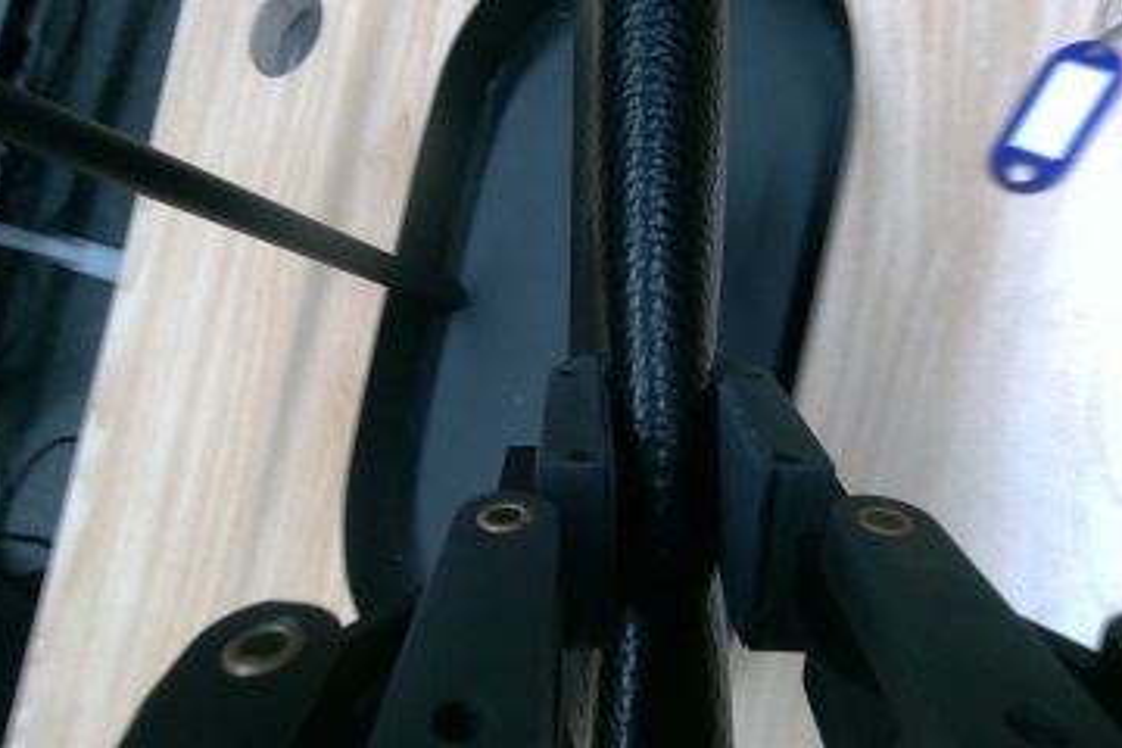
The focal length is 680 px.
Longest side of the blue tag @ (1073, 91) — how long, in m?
Estimated 0.048 m.
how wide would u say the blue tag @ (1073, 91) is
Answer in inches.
That'd be about 0.8 in.
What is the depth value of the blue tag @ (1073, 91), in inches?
Estimated at 7.9 in.
